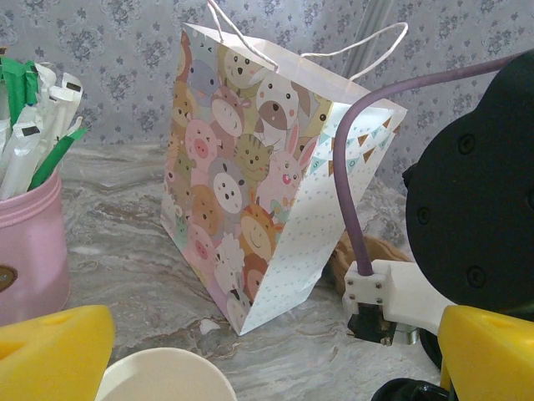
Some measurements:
[request] Suppose the robot picks up the paper cup at (167, 378), then the pink cup at (29, 242). Which way does its hand move between the picks, left or right? Format: JSON
[reply] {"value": "left"}
[request] The paper cup at (167, 378) would vanish from the frame earliest under a pan in which direction, left or right? Format: JSON
[reply] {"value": "right"}
[request] If rows were numbered upward starting from the bottom edge, which of the pink cup at (29, 242) or the paper cup at (167, 378) would be in a lower-numbered row? Format: JSON
[reply] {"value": "the paper cup"}
